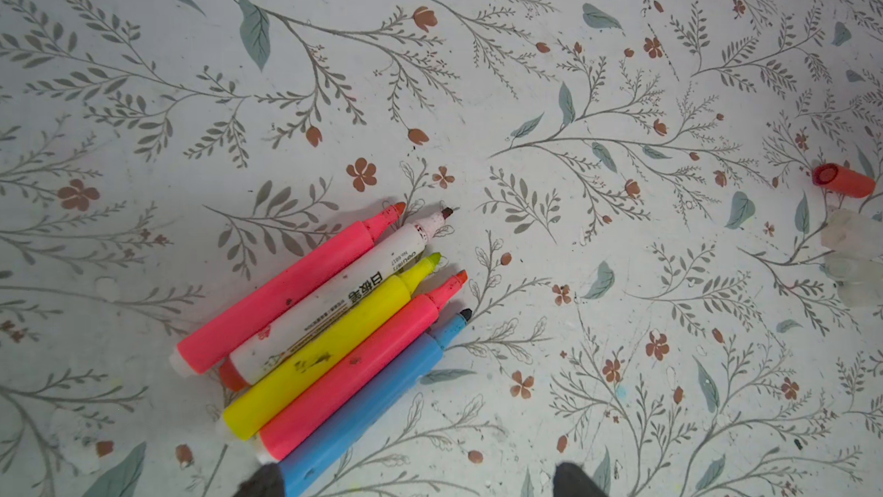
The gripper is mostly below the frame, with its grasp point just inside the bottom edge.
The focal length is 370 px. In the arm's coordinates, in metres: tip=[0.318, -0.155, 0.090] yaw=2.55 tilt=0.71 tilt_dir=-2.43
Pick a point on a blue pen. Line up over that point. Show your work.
Blue pen: pixel (360, 404)
Where the gripper would land: (378, 425)
Error right in the image: about -0.009 m
Error up in the image: about 0.011 m
Image right, in the arm's axes = (cos(yaw), sin(yaw)) = (cos(2.55), sin(2.55)) = (-0.830, 0.558)
Image up, in the arm's axes = (-sin(yaw), cos(yaw)) = (-0.558, -0.830)
Move = error right * image right + error up * image up = -0.009 * (-0.830, 0.558) + 0.011 * (-0.558, -0.830) = (0.001, -0.014) m
Target = tip + move = (0.318, -0.155) + (0.001, -0.014) = (0.319, -0.169) m
Length of the move = sqrt(0.001^2 + (-0.014)^2) = 0.014 m
Lined up before moving (within 0.02 m)? 0.014 < 0.02, so yes
